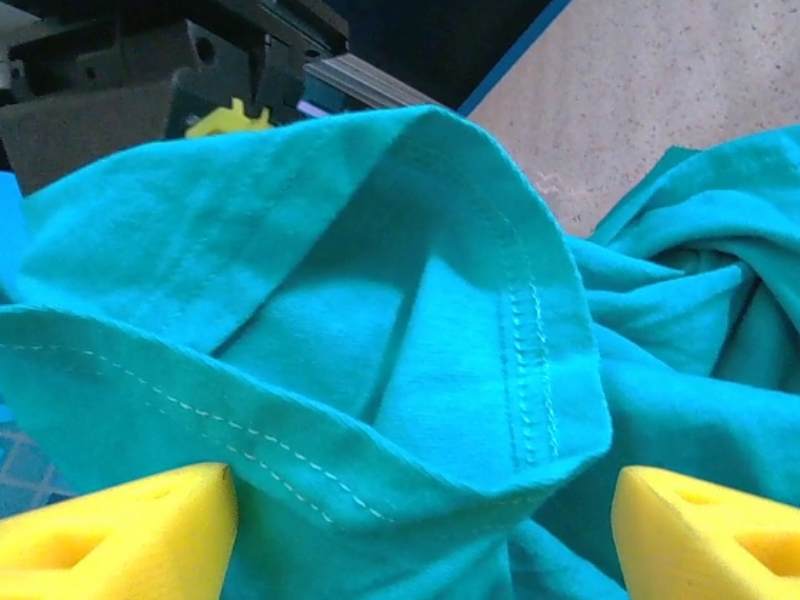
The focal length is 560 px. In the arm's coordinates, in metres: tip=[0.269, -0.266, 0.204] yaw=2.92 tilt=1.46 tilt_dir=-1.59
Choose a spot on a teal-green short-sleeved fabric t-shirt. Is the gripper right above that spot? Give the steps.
Teal-green short-sleeved fabric t-shirt: at (430, 322)
Where the gripper would land: (423, 496)
Error right in the picture ≈ 0.011 m
Error up in the picture ≈ 0.030 m
Picture right, in the arm's axes = (cos(yaw), sin(yaw)) = (cos(2.92), sin(2.92)) = (-0.976, 0.220)
Picture up, in the arm's axes = (-sin(yaw), cos(yaw)) = (-0.220, -0.976)
Move = error right × picture right + error up × picture up = 0.011 × (-0.976, 0.220) + 0.030 × (-0.220, -0.976) = (-0.017, -0.027) m
Target = tip + move = (0.269, -0.266) + (-0.017, -0.027) = (0.252, -0.293) m
Length of the move = √((-0.017)² + (-0.027)²) = 0.032 m
Lined up (within 0.02 m)? 0.032 ≥ 0.02, so no
